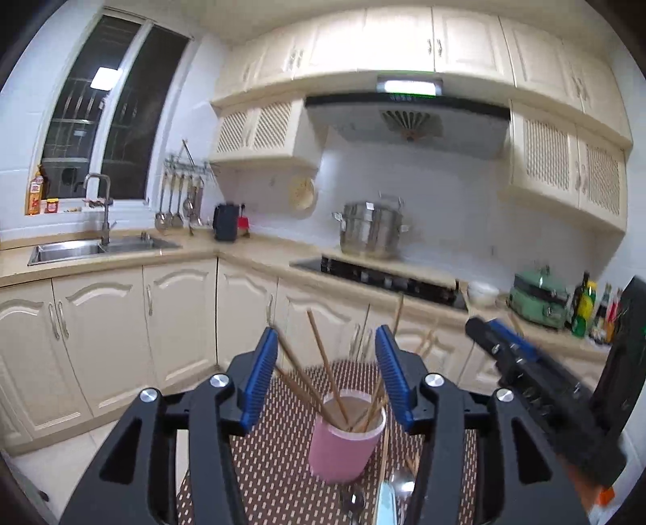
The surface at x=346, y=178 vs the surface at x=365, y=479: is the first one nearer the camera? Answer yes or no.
No.

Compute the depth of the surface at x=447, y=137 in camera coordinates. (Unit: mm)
1019 millimetres.

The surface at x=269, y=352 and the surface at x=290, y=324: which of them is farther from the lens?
The surface at x=290, y=324.

